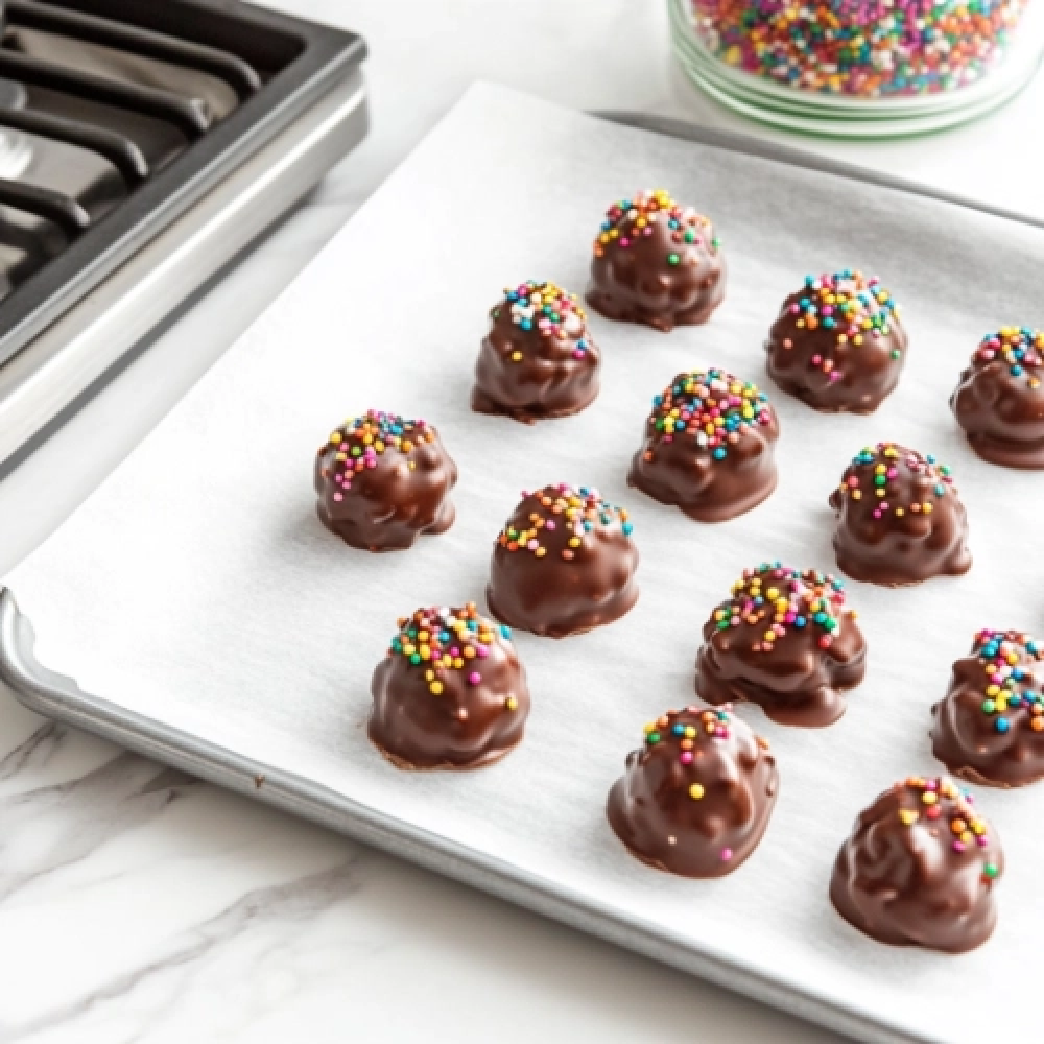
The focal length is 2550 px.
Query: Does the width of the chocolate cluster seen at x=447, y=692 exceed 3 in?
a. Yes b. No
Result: b.
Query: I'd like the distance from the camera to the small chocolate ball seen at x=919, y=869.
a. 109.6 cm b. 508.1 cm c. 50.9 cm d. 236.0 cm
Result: c.
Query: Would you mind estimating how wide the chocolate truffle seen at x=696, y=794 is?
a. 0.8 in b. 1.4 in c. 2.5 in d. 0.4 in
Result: b.
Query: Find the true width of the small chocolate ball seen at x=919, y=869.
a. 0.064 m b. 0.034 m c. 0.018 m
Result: b.
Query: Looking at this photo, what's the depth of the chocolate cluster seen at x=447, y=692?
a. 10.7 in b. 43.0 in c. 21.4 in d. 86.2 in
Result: c.
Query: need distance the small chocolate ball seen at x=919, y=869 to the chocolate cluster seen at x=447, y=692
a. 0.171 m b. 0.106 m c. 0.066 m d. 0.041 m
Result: b.
